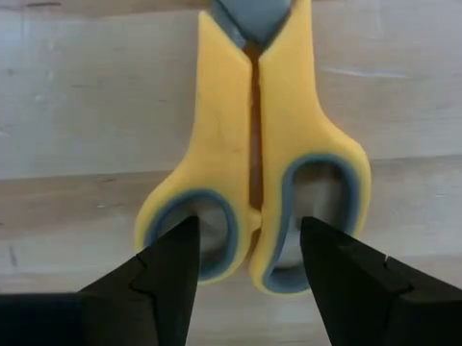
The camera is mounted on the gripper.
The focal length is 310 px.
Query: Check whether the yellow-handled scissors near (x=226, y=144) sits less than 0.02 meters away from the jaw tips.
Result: No
